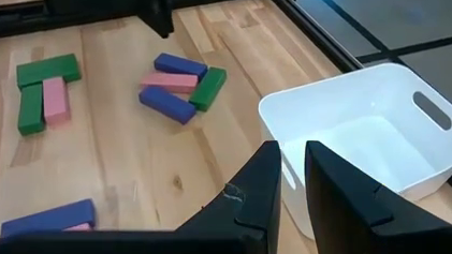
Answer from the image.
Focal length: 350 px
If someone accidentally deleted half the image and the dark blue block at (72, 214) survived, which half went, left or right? right
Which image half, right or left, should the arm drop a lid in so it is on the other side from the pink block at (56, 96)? right
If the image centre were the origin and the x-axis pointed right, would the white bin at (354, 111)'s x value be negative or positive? positive
